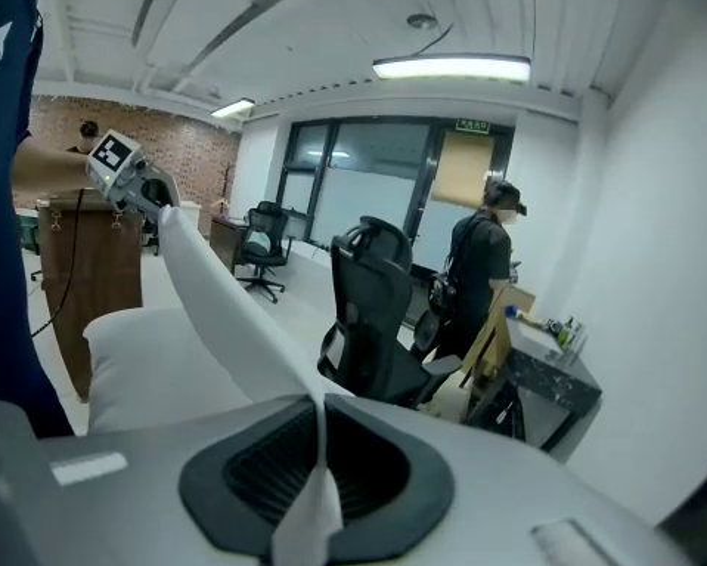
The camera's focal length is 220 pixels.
Range to the surface at 334,172?
(A) 10.7 feet
(B) 15.3 feet
A
Next, the distance between the surface at 282,113 and the surface at 334,172.
(A) 3.0 feet
(B) 5.0 feet
B
Say the depth of the surface at 300,287.
(A) 3.7 feet
(B) 9.0 feet
(C) 14.0 feet
(D) 5.8 feet
B
Is the surface at 282,113 in front of the surface at 291,306, as seen from the camera?
(A) No
(B) Yes
A
is the surface at 272,89 further away than 4 feet from cam
(A) No
(B) Yes
B
Estimate the distance from the camera to the surface at 350,96.
(A) 14.4 feet
(B) 8.1 feet
(C) 2.5 feet
(D) 4.5 feet
B
